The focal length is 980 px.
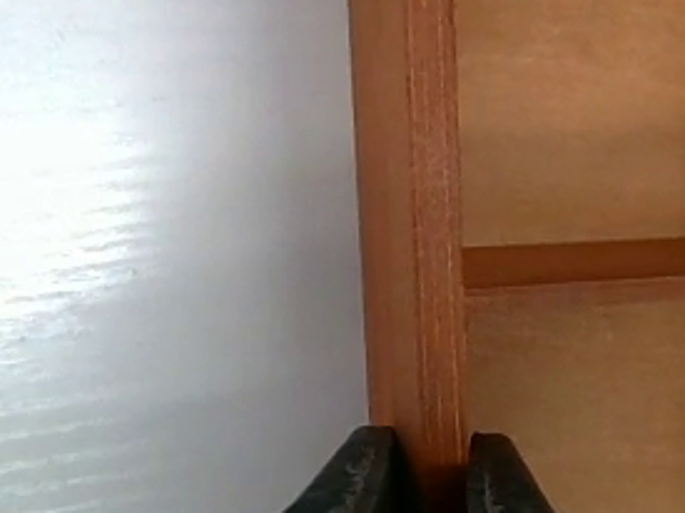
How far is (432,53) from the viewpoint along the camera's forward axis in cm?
11.5

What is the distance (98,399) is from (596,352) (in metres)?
0.085

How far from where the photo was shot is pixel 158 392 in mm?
163

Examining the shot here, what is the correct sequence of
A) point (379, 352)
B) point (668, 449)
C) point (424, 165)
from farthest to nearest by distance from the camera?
point (668, 449) > point (379, 352) > point (424, 165)

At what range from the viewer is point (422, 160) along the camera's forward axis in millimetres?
116

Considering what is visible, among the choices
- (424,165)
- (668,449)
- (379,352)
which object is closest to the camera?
(424,165)

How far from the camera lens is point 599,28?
162 mm

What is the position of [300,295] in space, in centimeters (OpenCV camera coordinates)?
(-0.7, 0.7, 16.4)

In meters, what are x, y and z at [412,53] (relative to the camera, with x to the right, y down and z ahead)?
(0.008, -0.023, 0.114)

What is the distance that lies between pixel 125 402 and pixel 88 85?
1.97 inches

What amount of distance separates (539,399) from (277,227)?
55mm

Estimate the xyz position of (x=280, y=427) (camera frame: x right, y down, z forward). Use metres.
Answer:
(-0.010, 0.029, 0.166)

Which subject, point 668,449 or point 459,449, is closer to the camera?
point 459,449

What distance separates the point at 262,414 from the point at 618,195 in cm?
7.2

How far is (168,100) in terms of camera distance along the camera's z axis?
0.158m

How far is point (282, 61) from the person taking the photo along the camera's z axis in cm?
16.0

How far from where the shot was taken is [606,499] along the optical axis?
0.175 metres

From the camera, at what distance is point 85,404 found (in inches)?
6.38

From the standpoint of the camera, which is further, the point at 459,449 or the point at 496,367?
the point at 496,367

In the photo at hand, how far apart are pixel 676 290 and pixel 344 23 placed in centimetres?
6.8

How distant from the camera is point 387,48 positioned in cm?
12.6

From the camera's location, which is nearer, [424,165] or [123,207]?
[424,165]

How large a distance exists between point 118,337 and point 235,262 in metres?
0.022
